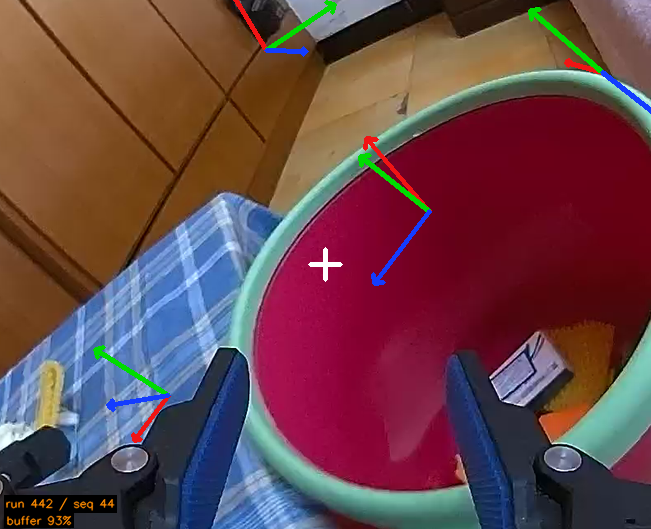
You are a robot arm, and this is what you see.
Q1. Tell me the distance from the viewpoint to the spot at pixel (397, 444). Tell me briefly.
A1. I'd estimate 35.5 cm.

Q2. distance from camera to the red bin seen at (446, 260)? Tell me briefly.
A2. Estimated at 36.7 cm.

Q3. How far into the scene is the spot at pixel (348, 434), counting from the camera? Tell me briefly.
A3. About 30.8 cm from the camera.

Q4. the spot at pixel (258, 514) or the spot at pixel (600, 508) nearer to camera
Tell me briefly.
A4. I'd say the spot at pixel (600, 508).

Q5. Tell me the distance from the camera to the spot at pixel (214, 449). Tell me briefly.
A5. I'd say 9.2 cm.

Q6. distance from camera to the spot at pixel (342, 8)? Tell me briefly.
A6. Roughly 200.7 cm.

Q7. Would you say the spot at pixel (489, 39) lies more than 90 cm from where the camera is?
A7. yes

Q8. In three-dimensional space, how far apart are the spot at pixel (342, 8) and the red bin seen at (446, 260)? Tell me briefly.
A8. The distance is about 197.6 cm.

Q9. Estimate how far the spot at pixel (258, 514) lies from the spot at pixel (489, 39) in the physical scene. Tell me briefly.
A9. I'd say 169.4 cm.

